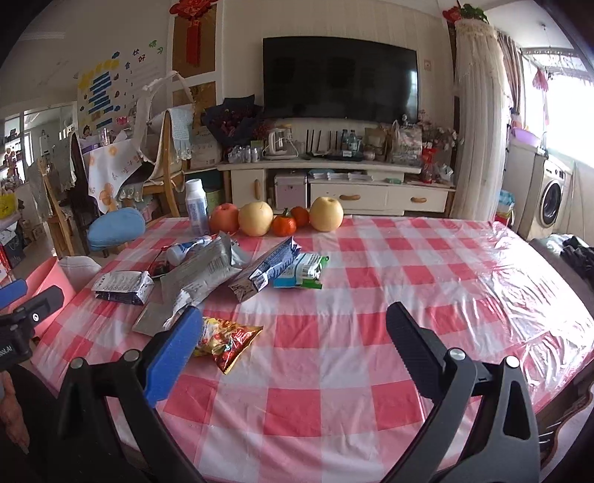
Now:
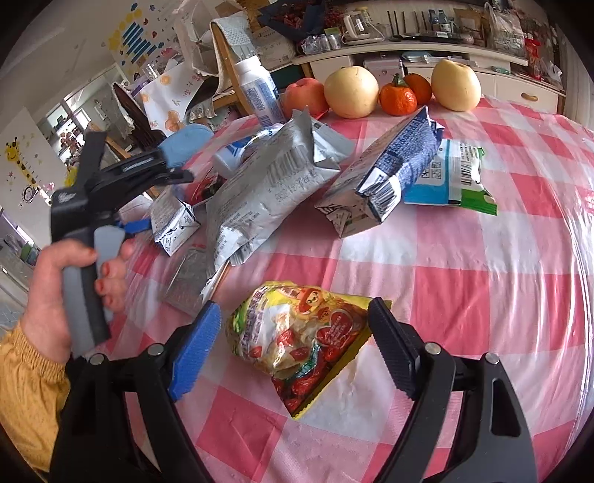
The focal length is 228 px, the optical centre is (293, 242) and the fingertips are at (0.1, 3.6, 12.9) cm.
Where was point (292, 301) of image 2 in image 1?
[219, 323]
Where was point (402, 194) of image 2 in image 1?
[270, 281]
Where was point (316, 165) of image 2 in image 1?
[232, 266]
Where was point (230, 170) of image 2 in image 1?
[178, 260]
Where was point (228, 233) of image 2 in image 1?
[184, 294]
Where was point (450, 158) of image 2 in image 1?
[299, 264]
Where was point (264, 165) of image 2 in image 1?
[206, 262]
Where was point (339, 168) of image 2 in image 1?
[241, 268]
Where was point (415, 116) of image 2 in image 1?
[283, 243]
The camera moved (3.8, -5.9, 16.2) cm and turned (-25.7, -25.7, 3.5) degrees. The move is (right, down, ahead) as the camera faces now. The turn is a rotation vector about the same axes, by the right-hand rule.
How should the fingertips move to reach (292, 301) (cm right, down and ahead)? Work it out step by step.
Match in image 1: (219, 323)
Lens distortion: too large to triangulate
Depth ≈ 12.5 cm
Right of the camera = (x − centre x) × depth / focal length = (292 − 293) × 12.5 / 228 = -0.1 cm
Down from the camera = (y − centre y) × depth / focal length = (301 − 242) × 12.5 / 228 = 3.2 cm
Offset = (right, down, depth) − fingertips = (-0.1, 3.2, 12.5) − (0.1, 3.6, 12.9) = (-0.2, -0.4, -0.4) cm
Between the fingers? yes
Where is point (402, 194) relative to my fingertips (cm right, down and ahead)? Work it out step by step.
Match in image 1: (270, 281)
Lens distortion: too large to triangulate
Depth ≈ 12.2 cm
Right of the camera ≈ 6.5 cm
Down from the camera ≈ -2.8 cm
Offset = (right, down, depth) − fingertips = (6.5, -2.8, 12.2) − (0.1, 3.6, 12.9) = (6.4, -6.4, -0.7) cm
Between the fingers? no
